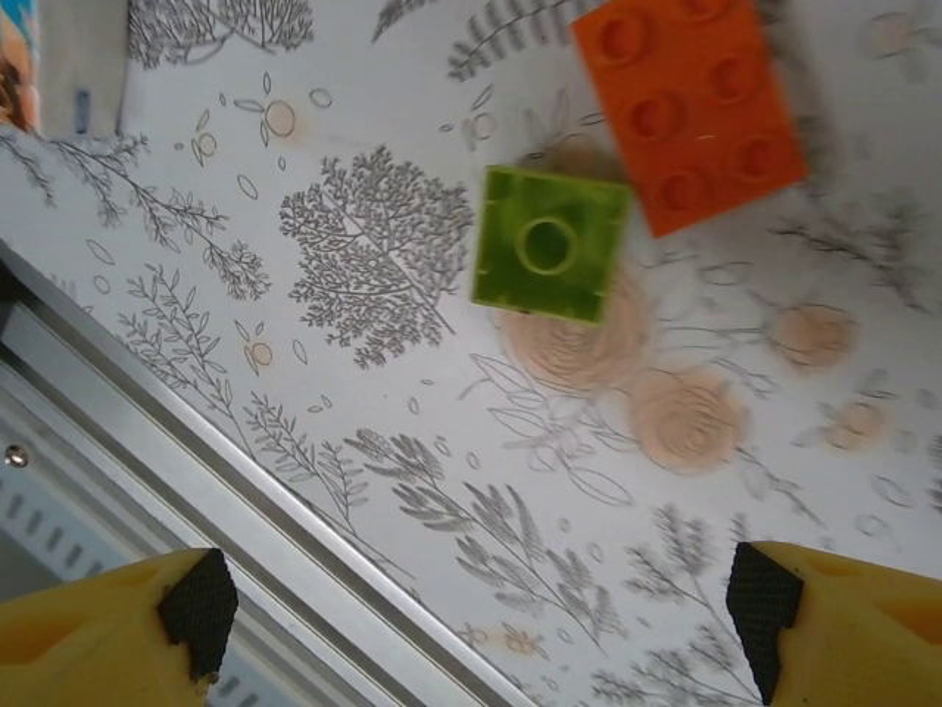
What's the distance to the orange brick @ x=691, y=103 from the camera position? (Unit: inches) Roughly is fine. Maybe 4 inches.
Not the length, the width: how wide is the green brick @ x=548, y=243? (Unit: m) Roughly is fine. roughly 0.03 metres
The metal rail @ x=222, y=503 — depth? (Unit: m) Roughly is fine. Looks like 0.21 metres.
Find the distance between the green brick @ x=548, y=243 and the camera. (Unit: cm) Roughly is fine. 13 centimetres.
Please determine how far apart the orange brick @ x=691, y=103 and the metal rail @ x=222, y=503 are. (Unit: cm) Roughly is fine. It comes to 20 centimetres.
